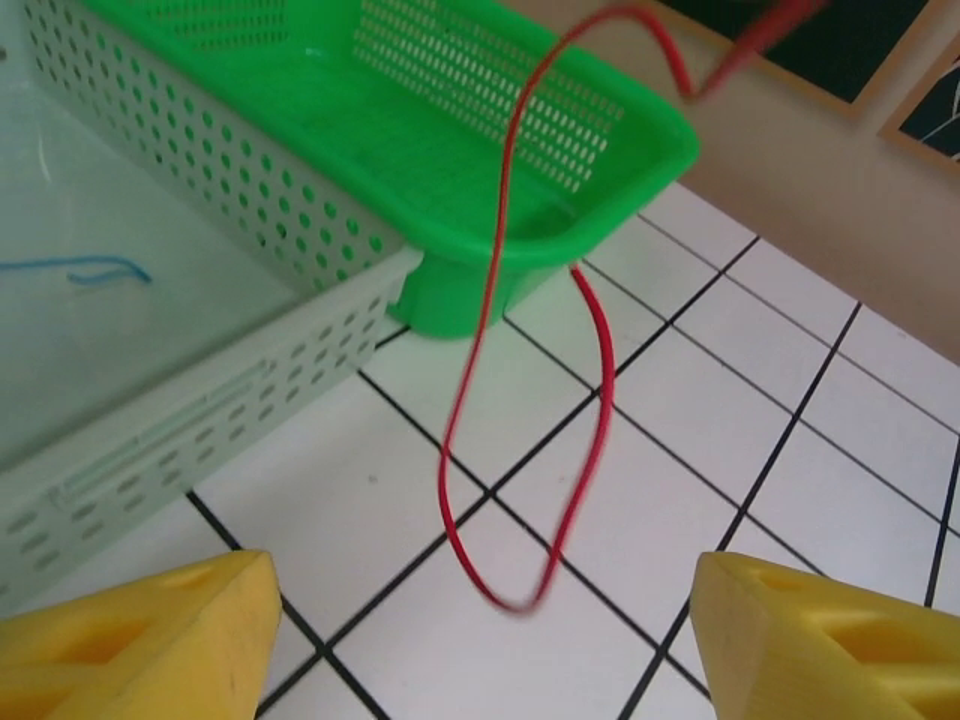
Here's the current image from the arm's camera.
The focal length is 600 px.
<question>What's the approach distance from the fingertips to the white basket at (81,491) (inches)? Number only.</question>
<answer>2.9</answer>
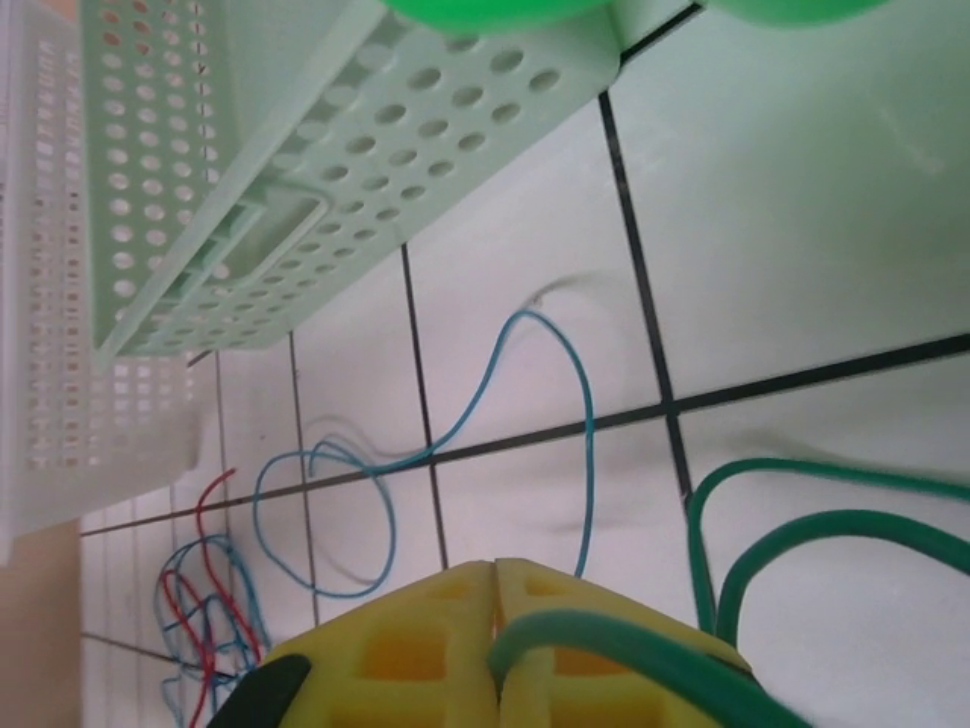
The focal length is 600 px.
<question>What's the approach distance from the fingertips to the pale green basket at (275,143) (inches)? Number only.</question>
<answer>3.3</answer>
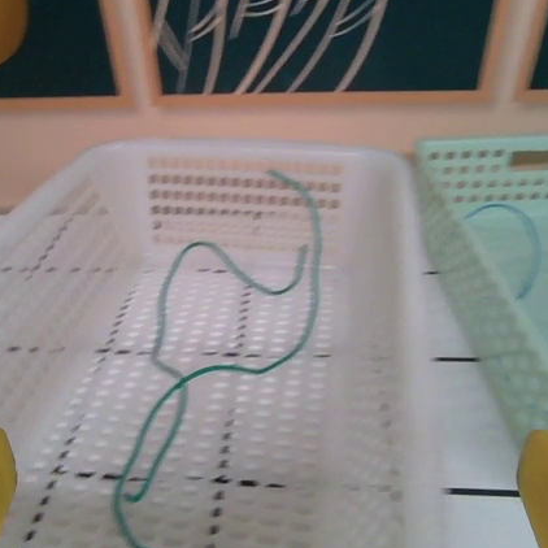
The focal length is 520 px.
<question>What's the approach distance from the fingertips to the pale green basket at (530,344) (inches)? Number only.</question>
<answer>5.9</answer>
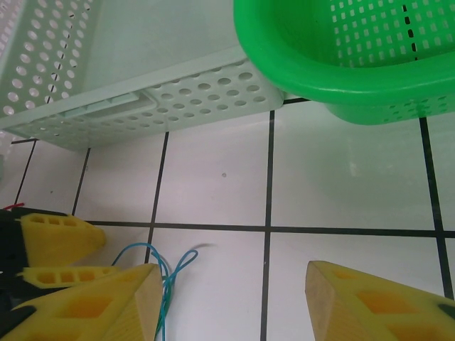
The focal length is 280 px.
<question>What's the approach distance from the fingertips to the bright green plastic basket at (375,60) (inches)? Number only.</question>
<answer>5.8</answer>
